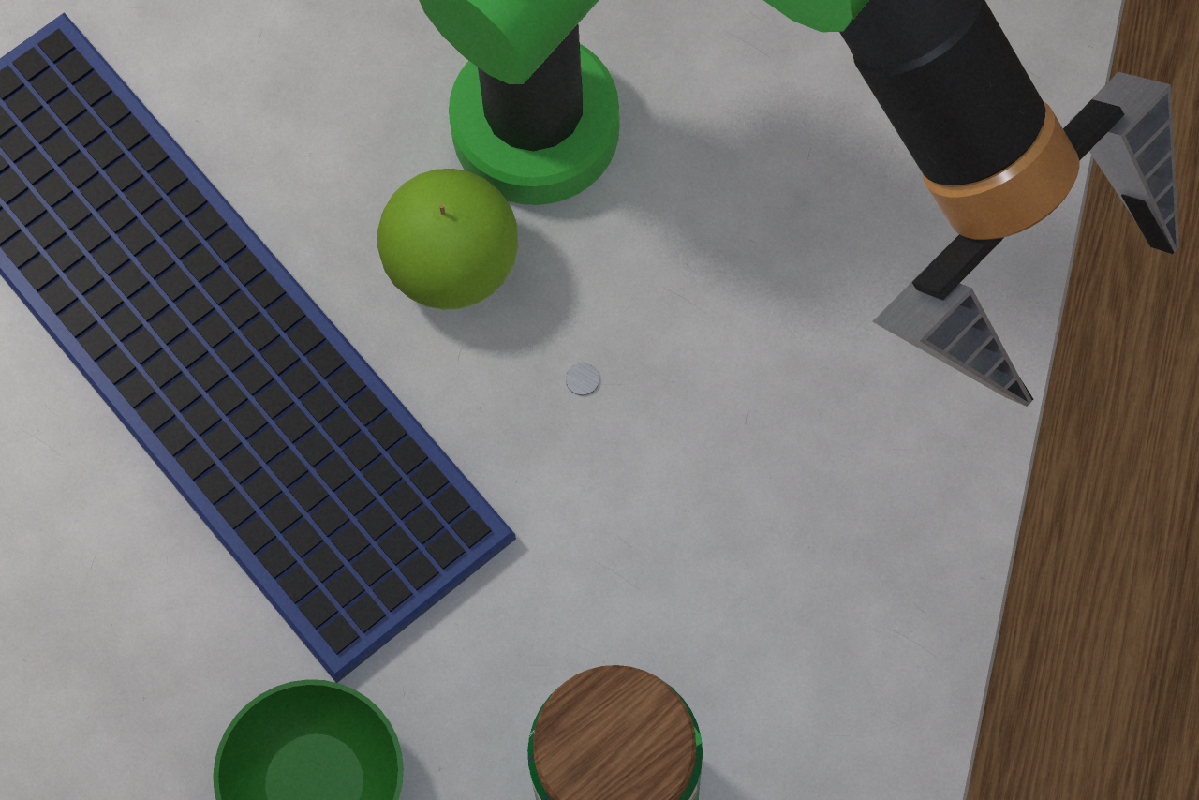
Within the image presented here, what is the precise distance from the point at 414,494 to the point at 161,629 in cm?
16.2

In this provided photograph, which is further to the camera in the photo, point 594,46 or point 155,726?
point 594,46

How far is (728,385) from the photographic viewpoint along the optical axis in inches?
59.91

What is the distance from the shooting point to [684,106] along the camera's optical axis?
1.581 meters

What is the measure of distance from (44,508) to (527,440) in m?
0.280

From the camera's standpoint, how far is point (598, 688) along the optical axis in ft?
4.360

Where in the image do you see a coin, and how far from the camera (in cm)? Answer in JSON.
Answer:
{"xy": [582, 379], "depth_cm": 152.2}

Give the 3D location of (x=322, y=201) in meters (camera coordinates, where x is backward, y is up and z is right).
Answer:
(-1.565, 0.118, -0.165)

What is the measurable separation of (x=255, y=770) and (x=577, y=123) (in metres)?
0.418

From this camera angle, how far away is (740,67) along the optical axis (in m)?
1.589

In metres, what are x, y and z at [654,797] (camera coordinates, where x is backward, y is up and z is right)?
(-1.310, -0.199, 0.027)

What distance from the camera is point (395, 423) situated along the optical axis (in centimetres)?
150.0

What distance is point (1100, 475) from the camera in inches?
92.35

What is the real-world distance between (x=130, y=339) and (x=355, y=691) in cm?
25.4

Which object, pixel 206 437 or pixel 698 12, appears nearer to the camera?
pixel 206 437

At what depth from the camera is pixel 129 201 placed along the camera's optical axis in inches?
61.10

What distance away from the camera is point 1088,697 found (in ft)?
7.477
